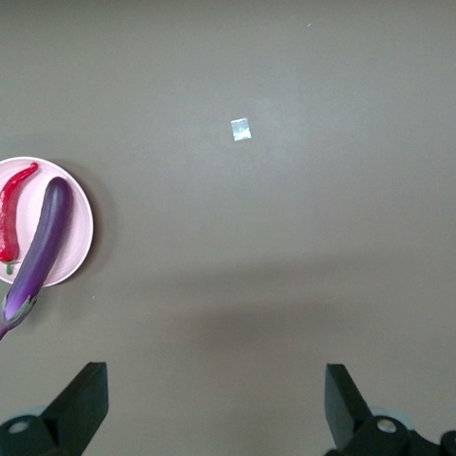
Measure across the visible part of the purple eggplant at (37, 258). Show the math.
Physical size ≈ 22.8 cm
Edge pixels: (11, 328), (67, 183)
Size in the image = √((67 - 11)² + (328 - 183)²) = 155 px
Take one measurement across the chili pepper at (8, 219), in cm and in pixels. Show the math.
Physical size ≈ 14.2 cm
Edge pixels: (0, 260), (19, 171)
Size in the image = √((19 - 0)² + (260 - 171)²) = 91 px
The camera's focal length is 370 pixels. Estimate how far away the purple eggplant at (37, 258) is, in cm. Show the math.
Distance = focal length · physical size / size in the image = 370 · 22.8 / 155 = 54.4 cm
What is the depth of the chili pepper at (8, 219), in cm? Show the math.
Distance = focal length · physical size / size in the image = 370 · 14.2 / 91 = 57.7 cm
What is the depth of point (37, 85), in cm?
54.3
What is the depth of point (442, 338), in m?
0.569
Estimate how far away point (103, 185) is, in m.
0.562
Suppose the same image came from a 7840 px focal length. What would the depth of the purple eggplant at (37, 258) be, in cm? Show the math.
Distance = focal length · physical size / size in the image = 7840 · 22.8 / 155 = 1153.2 cm
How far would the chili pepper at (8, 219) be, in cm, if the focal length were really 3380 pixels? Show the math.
Distance = focal length · physical size / size in the image = 3380 · 14.2 / 91 = 527.4 cm
